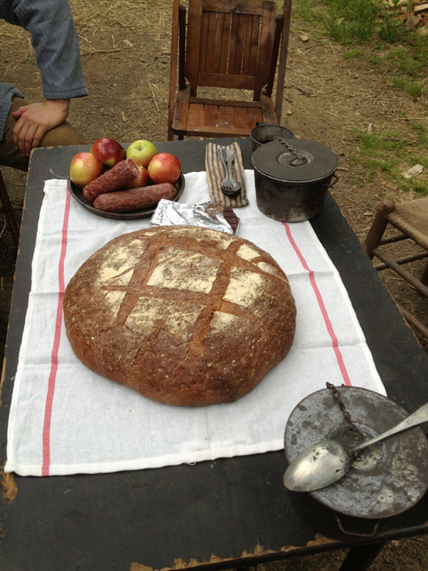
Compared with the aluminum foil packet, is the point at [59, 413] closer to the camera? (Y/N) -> Y.
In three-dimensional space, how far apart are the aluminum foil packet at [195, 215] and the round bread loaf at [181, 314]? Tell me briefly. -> Somewhere around 32.3 cm.
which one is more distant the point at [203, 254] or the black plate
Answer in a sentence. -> The black plate sits farther back.
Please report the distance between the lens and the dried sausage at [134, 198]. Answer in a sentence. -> The depth is 104.8 cm.
